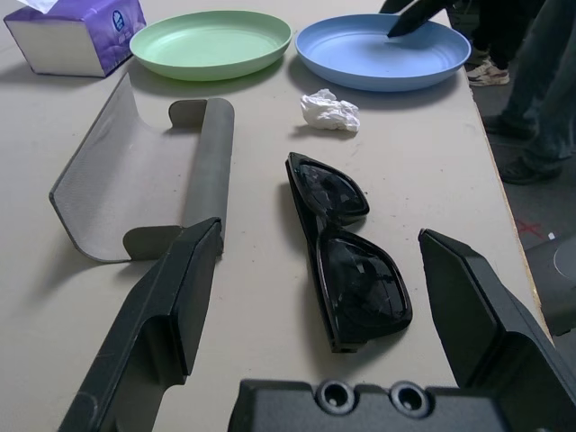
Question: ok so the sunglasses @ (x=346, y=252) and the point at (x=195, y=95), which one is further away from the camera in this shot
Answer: The point at (x=195, y=95) is more distant.

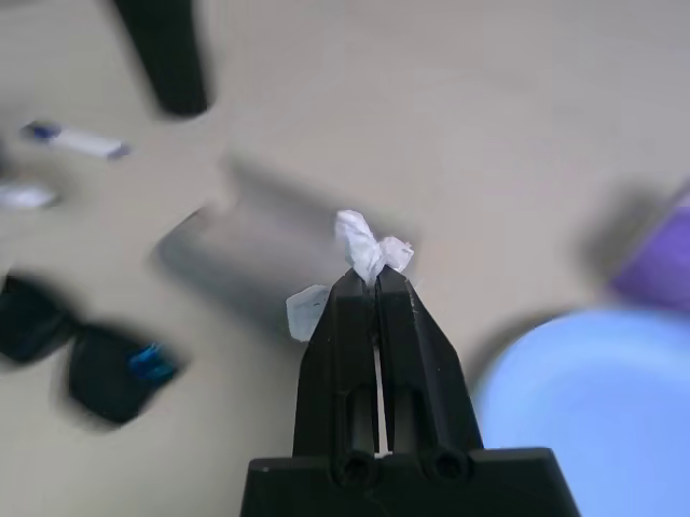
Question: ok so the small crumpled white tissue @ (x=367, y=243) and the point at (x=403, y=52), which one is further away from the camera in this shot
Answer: The point at (x=403, y=52) is more distant.

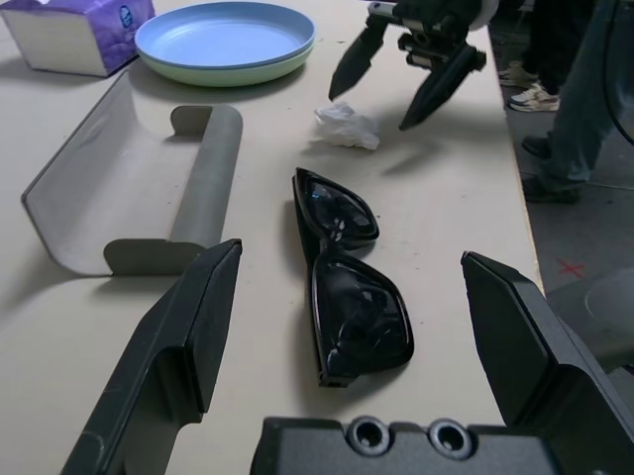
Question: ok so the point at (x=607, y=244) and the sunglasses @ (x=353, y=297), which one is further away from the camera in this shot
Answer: The point at (x=607, y=244) is more distant.

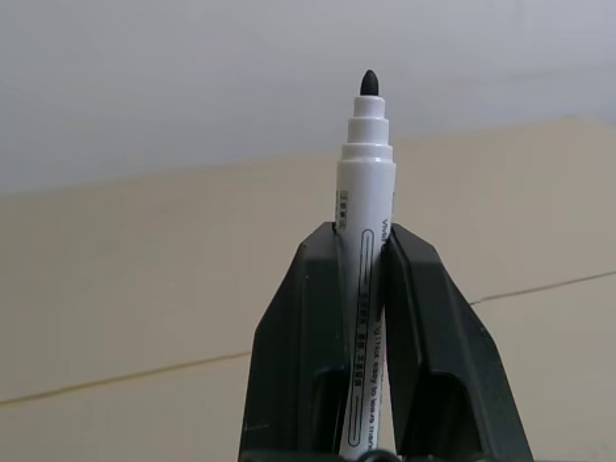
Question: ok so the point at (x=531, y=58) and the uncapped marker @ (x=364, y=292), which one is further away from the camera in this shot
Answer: The point at (x=531, y=58) is more distant.

